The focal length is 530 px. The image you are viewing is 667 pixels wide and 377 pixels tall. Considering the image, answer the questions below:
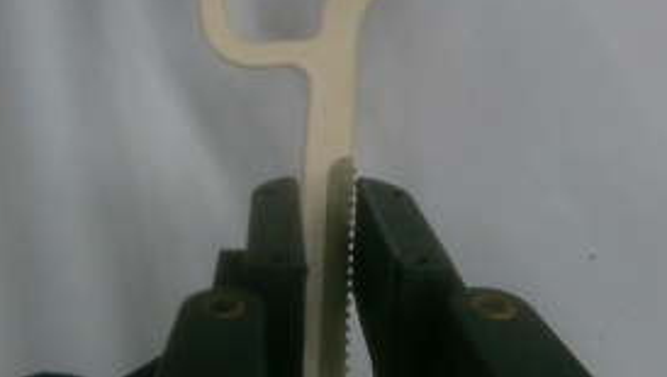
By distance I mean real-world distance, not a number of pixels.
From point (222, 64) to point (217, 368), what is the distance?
11.2 cm

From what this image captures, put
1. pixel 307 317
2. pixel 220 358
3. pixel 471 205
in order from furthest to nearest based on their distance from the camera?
pixel 471 205 > pixel 307 317 > pixel 220 358

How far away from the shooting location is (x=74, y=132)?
0.467 feet

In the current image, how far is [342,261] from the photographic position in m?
0.091

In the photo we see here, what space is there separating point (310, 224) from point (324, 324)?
0.055 feet

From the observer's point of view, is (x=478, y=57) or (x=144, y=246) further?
(x=478, y=57)

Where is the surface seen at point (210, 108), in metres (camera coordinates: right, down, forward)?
(-0.036, -0.023, 0.150)

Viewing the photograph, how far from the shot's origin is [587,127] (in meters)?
0.171

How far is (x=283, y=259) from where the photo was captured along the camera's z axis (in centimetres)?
7.3

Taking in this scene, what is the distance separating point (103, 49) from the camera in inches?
5.73

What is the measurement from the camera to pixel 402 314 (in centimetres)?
7.3

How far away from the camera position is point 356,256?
90 millimetres

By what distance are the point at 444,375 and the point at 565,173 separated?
0.378 ft

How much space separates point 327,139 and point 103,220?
3.25 inches

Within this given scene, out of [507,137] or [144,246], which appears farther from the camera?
[507,137]

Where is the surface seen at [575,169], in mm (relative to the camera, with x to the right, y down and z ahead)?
(73, -6, 169)

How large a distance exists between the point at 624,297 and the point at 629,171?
0.039 meters

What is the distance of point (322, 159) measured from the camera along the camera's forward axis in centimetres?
9.1

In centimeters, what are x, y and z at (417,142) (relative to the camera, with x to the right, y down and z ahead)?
(2.4, -1.4, 16.0)

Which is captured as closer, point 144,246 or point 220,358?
point 220,358

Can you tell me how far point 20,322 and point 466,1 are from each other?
16.0cm

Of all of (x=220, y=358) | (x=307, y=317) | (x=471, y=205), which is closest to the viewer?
(x=220, y=358)

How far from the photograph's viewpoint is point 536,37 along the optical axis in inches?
6.70
